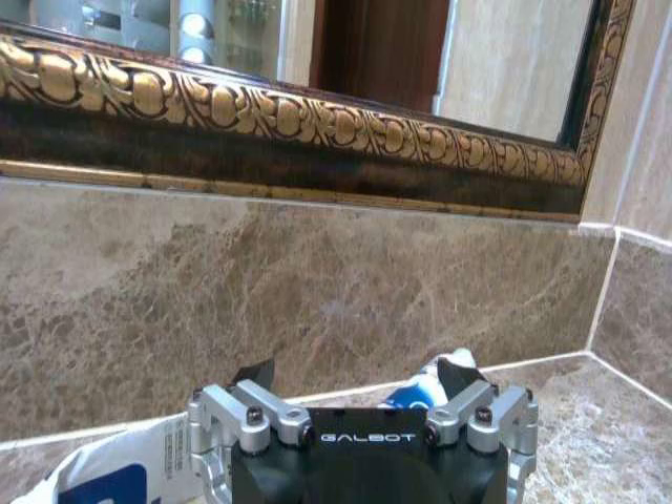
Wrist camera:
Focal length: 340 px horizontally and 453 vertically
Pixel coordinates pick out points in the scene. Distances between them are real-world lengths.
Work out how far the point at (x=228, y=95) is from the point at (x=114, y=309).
Roughly 123 mm
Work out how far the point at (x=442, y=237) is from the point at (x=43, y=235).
Roughly 280 mm
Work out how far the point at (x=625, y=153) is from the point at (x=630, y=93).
Roughly 51 mm
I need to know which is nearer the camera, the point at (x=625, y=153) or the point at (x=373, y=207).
The point at (x=373, y=207)
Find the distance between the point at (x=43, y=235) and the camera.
Roughly 191 mm
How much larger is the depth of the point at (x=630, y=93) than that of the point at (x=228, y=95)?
Roughly 180 mm
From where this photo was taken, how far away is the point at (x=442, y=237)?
Roughly 301 mm
